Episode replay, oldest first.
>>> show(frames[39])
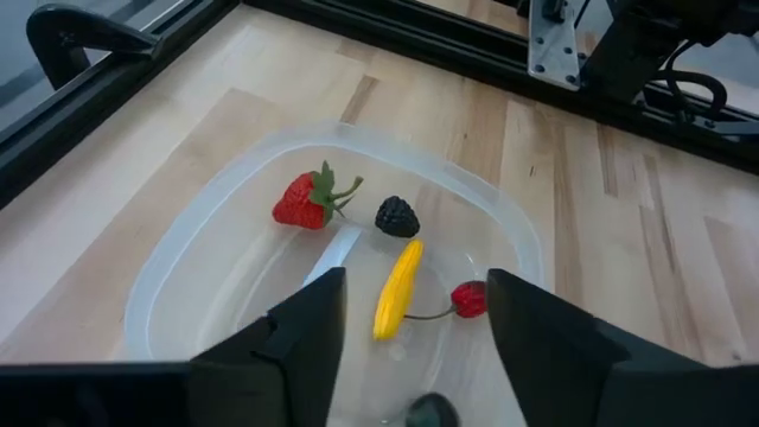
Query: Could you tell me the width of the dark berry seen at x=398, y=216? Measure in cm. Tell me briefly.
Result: Probably around 2.7 cm.
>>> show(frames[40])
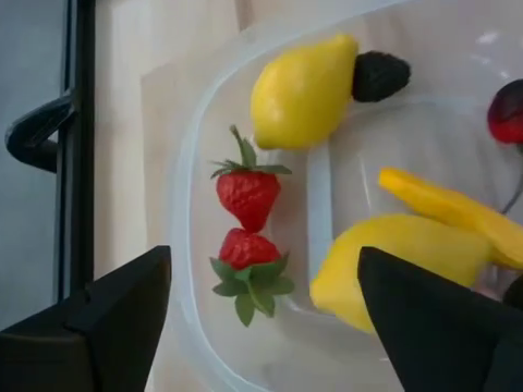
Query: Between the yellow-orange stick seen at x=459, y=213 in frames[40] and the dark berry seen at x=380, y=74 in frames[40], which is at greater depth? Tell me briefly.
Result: The dark berry is deeper.
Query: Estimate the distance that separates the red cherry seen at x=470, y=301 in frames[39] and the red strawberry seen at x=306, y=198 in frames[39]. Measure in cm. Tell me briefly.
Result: 10.2 cm or so.
